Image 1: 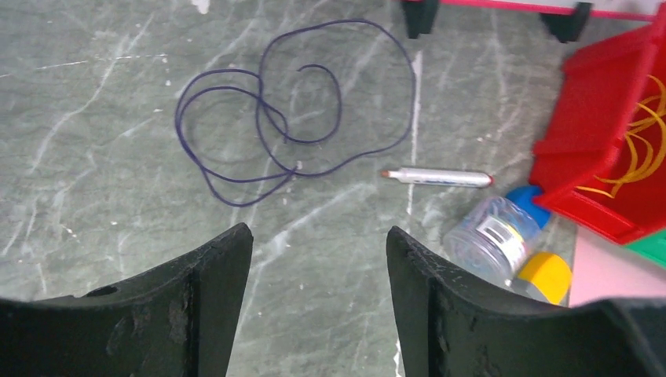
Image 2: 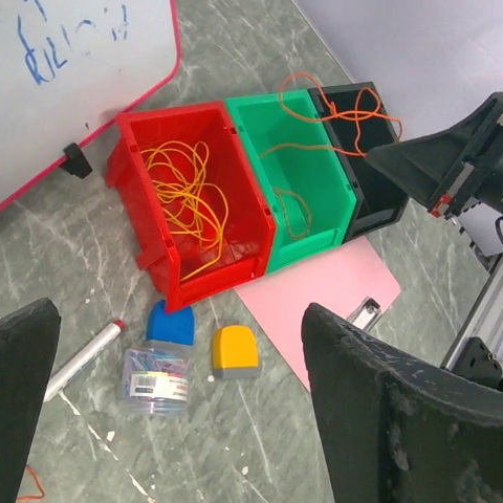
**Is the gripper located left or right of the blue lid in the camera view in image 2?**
Right

